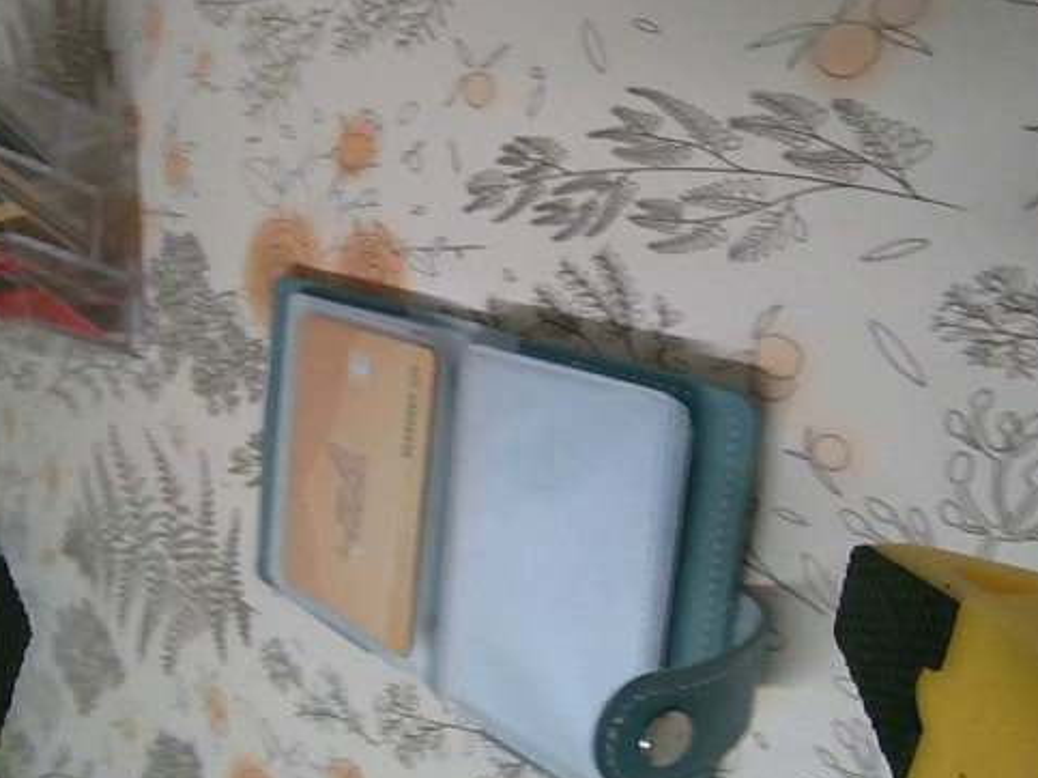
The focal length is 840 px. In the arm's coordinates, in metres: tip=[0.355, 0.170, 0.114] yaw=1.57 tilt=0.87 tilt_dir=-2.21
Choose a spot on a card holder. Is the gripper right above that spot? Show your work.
Card holder: at (581, 615)
Going straight down, the gripper lands at: (783, 454)
Error right in the picture: about -0.041 m
Error up in the picture: about -0.039 m
Picture right, in the arm's axes = (cos(yaw), sin(yaw)) = (cos(1.57), sin(1.57)) = (0.001, 1.000)
Picture up, in the arm's axes = (-sin(yaw), cos(yaw)) = (-1.000, 0.001)
Move = error right * picture right + error up * picture up = -0.041 * (0.001, 1.000) + (-0.039) * (-1.000, 0.001) = (0.039, -0.041) m
Goal = tip + move = (0.355, 0.170) + (0.039, -0.041) = (0.394, 0.129) m
Length of the move = sqrt(0.039^2 + (-0.041)^2) = 0.057 m
Lined up (within 0.02 m)? 0.057 >= 0.02, so no
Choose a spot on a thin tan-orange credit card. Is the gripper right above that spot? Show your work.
Thin tan-orange credit card: at (362, 383)
Going straight down, the gripper lands at: (783, 454)
Error right in the picture: about -0.112 m
Error up in the picture: about 0.009 m
Picture right, in the arm's axes = (cos(yaw), sin(yaw)) = (cos(1.57), sin(1.57)) = (0.001, 1.000)
Picture up, in the arm's axes = (-sin(yaw), cos(yaw)) = (-1.000, 0.001)
Move = error right * picture right + error up * picture up = -0.112 * (0.001, 1.000) + 0.009 * (-1.000, 0.001) = (-0.009, -0.112) m
Goal = tip + move = (0.355, 0.170) + (-0.009, -0.112) = (0.346, 0.058) m
Length of the move = sqrt((-0.009)^2 + (-0.112)^2) = 0.112 m
Lined up (within 0.02 m)? 0.112 >= 0.02, so no
